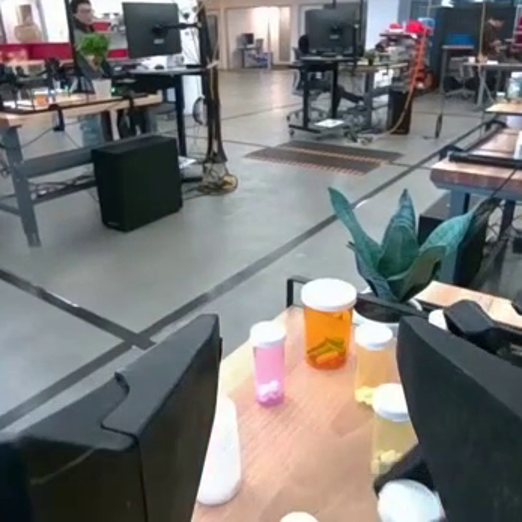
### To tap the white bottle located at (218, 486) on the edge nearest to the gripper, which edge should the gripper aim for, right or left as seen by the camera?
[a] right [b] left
a

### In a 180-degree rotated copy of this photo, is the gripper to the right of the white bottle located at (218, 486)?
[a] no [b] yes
a

